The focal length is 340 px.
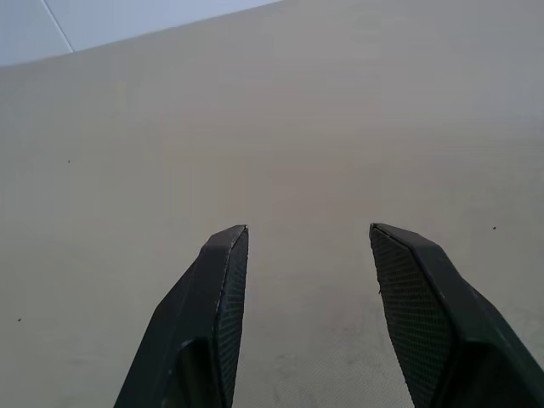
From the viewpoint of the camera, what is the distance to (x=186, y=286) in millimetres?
69

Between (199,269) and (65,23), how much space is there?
0.575 metres

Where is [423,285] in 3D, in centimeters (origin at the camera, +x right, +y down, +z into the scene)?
(3.1, 1.6, 6.8)

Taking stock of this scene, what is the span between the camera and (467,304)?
0.204 ft

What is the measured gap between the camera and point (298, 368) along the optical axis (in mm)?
105

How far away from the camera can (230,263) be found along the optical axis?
3.00 inches

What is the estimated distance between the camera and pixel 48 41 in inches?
19.54

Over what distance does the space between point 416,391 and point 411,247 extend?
0.031m

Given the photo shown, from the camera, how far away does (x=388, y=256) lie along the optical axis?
8.8 centimetres

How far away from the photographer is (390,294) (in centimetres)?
8.7

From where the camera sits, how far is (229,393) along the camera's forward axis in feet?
0.228

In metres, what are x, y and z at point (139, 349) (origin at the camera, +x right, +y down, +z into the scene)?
(-0.024, 0.026, 0.060)

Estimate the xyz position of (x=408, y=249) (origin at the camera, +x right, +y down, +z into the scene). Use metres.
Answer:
(0.031, 0.010, 0.076)

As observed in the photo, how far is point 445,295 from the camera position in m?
0.064
